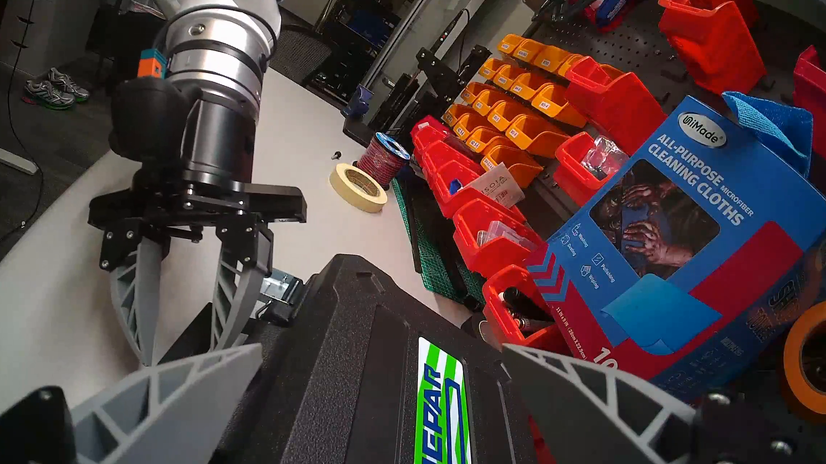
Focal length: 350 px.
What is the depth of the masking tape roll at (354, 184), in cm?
63.7
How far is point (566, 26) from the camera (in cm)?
78.0
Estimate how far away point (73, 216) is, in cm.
27.5
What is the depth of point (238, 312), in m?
0.198
